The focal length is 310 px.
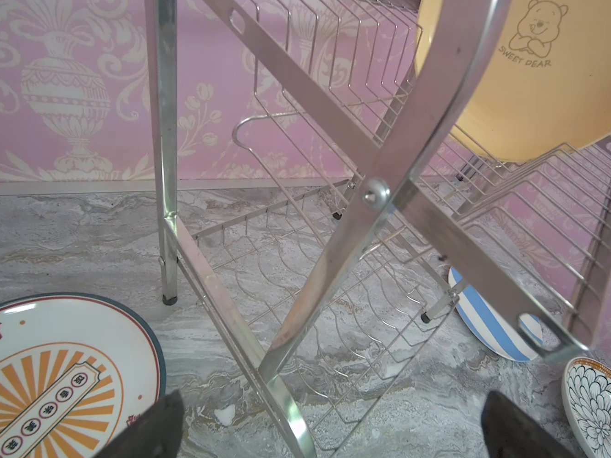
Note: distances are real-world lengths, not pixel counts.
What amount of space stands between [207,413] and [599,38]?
18.49 inches

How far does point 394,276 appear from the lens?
21.02 inches

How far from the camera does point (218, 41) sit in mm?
402

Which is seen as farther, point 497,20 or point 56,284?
point 56,284

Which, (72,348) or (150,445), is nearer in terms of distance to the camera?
(150,445)

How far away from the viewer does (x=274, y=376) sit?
0.215 metres

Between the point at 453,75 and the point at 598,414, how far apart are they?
0.692m

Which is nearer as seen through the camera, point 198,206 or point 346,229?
point 346,229

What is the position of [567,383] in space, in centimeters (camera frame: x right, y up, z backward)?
(43.0, -23.7, -46.6)

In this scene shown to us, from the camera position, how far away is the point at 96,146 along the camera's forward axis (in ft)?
1.477

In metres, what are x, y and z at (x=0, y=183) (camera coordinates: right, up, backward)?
(-0.385, 0.054, -0.429)

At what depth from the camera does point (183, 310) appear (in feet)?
1.278

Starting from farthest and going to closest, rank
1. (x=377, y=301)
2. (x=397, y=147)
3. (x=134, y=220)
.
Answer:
(x=377, y=301) > (x=134, y=220) > (x=397, y=147)

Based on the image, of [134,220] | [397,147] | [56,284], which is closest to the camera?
[397,147]

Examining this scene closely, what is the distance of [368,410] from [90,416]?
11.34 inches

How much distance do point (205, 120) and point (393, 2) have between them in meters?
0.300

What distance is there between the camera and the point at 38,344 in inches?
12.67

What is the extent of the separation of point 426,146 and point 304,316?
0.100m

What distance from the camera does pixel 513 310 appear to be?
0.088 metres

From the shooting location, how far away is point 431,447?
1.218ft

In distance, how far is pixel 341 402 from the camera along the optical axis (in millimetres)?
374

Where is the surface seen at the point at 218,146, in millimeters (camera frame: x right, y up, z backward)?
(-140, 126, -520)

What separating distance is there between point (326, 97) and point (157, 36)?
0.410ft
